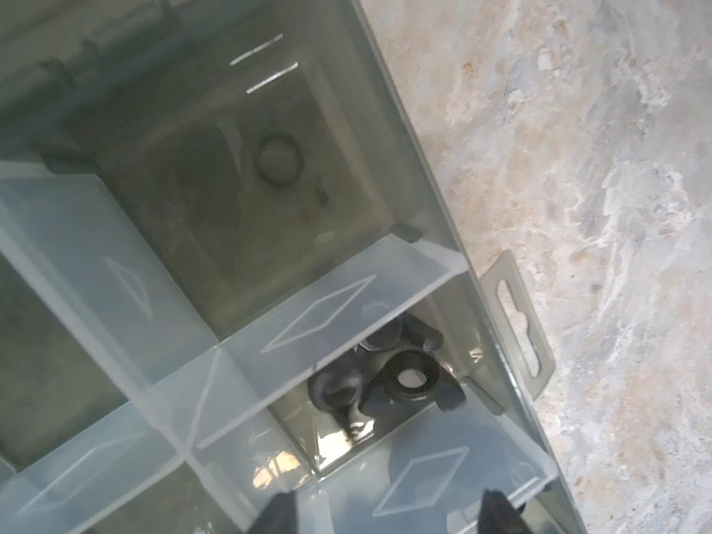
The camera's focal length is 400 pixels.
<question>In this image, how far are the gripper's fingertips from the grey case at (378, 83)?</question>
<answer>approx. 11.9 cm</answer>
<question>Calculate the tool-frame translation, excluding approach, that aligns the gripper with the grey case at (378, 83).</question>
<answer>left: 0.1 cm; up: 8.4 cm</answer>
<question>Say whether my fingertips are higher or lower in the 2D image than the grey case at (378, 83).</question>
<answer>lower</answer>
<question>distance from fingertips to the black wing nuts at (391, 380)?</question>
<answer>approx. 5.2 cm</answer>
